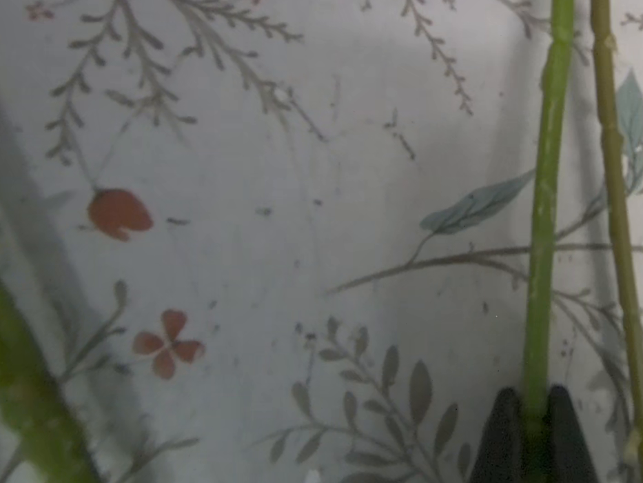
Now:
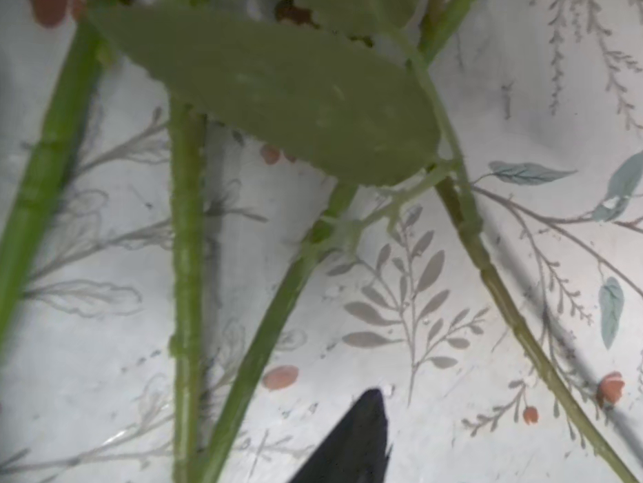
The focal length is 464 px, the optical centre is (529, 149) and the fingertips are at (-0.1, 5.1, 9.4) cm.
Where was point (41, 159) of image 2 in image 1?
out of view
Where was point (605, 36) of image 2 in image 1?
out of view
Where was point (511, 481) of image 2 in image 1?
out of view
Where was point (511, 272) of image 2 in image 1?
[527, 335]
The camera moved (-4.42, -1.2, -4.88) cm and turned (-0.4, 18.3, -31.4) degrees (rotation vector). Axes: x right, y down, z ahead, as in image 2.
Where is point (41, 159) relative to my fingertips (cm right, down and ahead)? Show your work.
Match in image 1: out of view, so can't triangulate
Depth by eye ≈ 8.8 cm
Right of the camera = (x - centre x) · depth / focal length = (41 - 529) · 8.8 / 464 = -9.3 cm
Down from the camera = (y - centre y) · depth / focal length = (159 - 149) · 8.8 / 464 = 0.2 cm
Offset = (right, down, depth) - fingertips = (-9.3, 0.2, 8.8) - (-0.1, 5.1, 9.4) = (-9.2, -4.9, -0.6) cm
If I closed now, would that point be between the fingertips? no
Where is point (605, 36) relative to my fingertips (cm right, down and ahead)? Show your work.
Match in image 1: out of view, so can't triangulate
Depth by eye ≈ 14.8 cm
Right of the camera ≈ 2.4 cm
Down from the camera ≈ -3.4 cm
Offset = (right, down, depth) - fingertips = (2.4, -3.4, 14.8) - (-0.1, 5.1, 9.4) = (2.5, -8.5, 5.4) cm
If I closed now, would that point be between the fingertips? no
